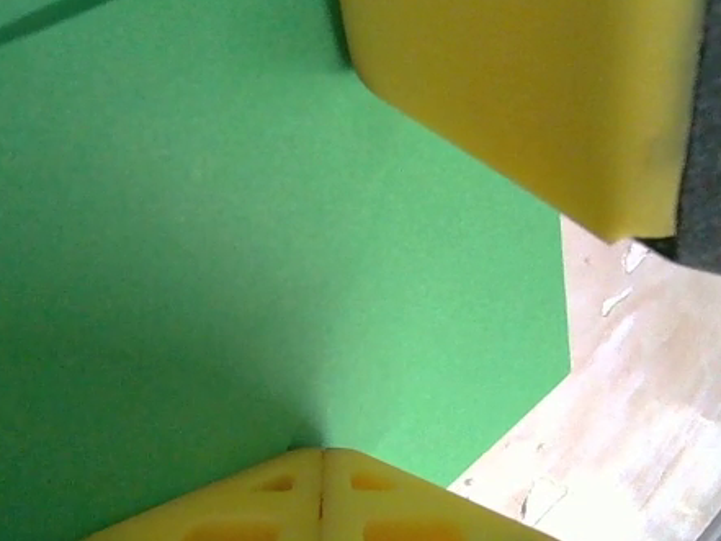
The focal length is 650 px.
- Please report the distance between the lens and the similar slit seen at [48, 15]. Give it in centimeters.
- Roughly 5.3 centimeters.
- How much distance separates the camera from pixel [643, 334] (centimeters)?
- Close to 15.3 centimeters.
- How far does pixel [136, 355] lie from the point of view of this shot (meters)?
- Close to 0.069 meters.
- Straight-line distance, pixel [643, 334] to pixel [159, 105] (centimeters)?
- Just about 12.8 centimeters.
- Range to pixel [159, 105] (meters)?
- Roughly 0.062 meters from the viewpoint.
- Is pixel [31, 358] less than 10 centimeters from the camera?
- yes
